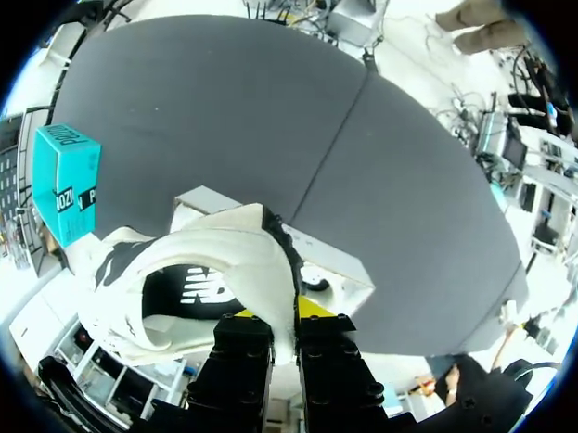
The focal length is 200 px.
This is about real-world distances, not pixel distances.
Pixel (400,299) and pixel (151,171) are seven hundred sixteen millimetres apart.
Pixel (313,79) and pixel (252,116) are one hundred thirty-five millimetres apart.
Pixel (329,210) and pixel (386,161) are one hundred fifty-four millimetres apart.
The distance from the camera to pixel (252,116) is three hundred twenty-six millimetres.
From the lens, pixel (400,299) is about four hundred fifty-two millimetres away.
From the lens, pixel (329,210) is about three hundred seventy-nine millimetres away.
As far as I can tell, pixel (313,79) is three hundred millimetres from the camera.
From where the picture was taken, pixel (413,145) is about three hundred thirty millimetres away.
